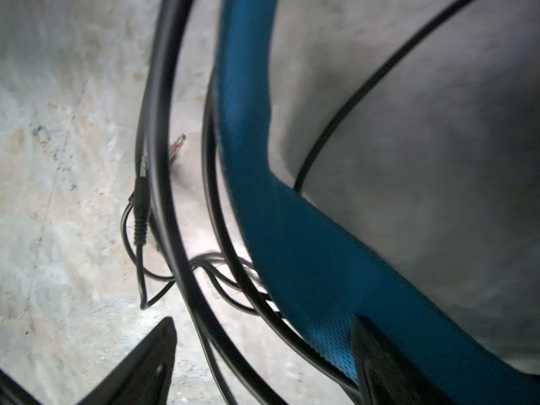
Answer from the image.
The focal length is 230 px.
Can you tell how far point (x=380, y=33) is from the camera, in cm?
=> 9.0 centimeters
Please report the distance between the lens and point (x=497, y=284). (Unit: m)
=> 0.094 meters
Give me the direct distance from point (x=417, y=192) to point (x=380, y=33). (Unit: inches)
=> 2.4 inches
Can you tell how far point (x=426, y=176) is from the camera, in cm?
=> 9.5 centimeters
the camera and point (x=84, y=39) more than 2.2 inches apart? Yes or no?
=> yes
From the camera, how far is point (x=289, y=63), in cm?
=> 10.3 centimeters
